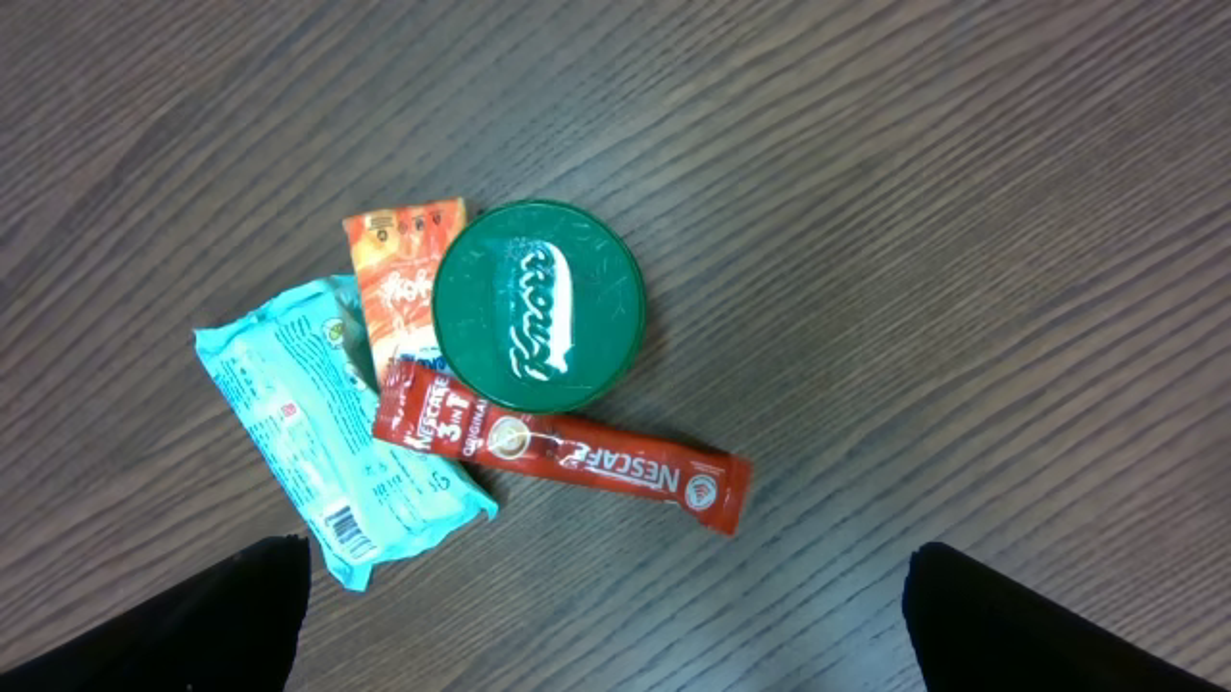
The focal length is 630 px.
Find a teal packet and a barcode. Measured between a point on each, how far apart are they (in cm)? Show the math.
Teal packet: pixel (381, 498), depth: about 26.0 cm
Barcode: pixel (343, 527), depth: about 26.3 cm
Offset across the image: about 2.2 cm
Depth offset = 26.3 - 26.0 = 0.3 cm
Distance = sqrt(offset across the image^2 + depth offset^2) = sqrt(2.2^2 + 0.3^2) = 2.2 cm
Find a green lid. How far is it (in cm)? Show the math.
Position in the image: (541, 291)
Edges: (463, 232), (613, 382)
Size in the image = sqrt((613 - 463)^2 + (382 - 232)^2) = 212 px
Actual size: about 6.5 cm
Depth = focal length * actual size / size in the image = 630 * 6.5 / 212 = 19.3 cm
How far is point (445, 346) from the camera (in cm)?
19.5
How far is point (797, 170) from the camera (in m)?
0.265
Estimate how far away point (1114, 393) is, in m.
0.264
